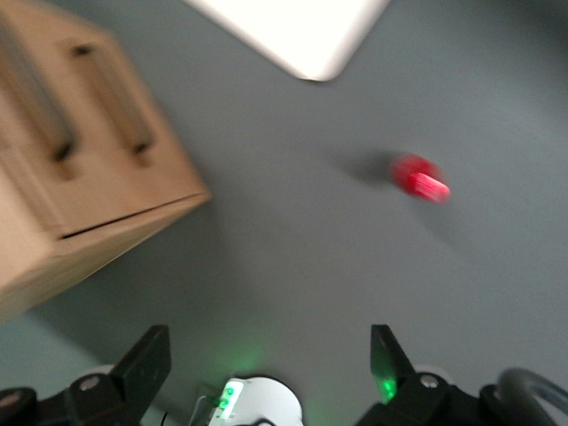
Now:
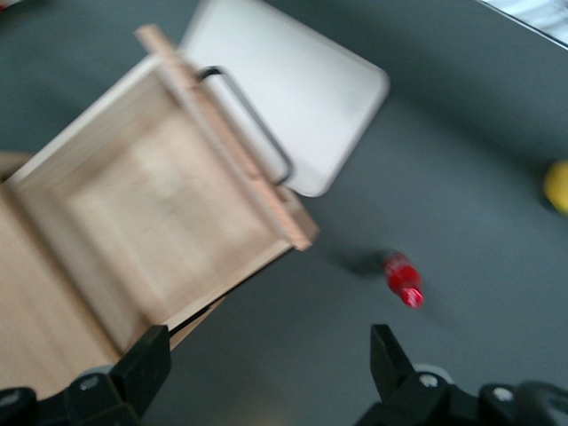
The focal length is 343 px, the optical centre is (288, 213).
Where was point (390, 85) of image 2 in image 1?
out of view
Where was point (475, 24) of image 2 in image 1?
out of view
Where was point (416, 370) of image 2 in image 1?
on the gripper
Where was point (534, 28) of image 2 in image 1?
out of view
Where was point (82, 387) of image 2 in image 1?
on the gripper
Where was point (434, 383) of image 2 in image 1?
on the gripper
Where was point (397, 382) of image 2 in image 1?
on the gripper
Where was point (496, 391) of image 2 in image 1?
on the gripper
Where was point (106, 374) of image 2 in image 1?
on the gripper
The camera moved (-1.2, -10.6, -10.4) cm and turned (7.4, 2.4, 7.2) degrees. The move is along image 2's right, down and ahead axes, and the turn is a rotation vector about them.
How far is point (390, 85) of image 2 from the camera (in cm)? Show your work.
Match in image 1: out of view, so can't triangulate
Depth ≈ 61.5 cm
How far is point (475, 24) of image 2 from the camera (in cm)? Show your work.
Match in image 1: out of view, so can't triangulate
Depth ≈ 58.3 cm
